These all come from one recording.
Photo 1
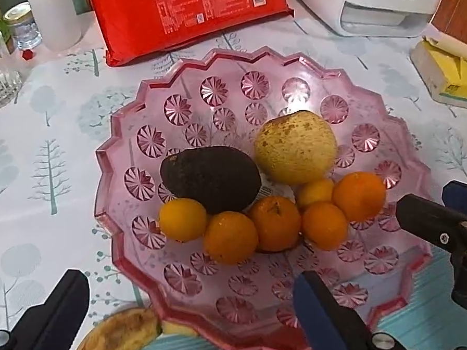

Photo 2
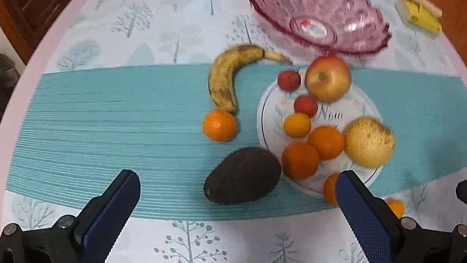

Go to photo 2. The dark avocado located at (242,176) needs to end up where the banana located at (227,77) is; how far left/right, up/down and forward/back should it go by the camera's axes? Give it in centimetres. Left 1.7 centimeters, up 10.5 centimeters, forward 9.4 centimeters
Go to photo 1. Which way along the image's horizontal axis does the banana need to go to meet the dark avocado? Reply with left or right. Right
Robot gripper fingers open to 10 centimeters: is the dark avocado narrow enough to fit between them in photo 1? Yes
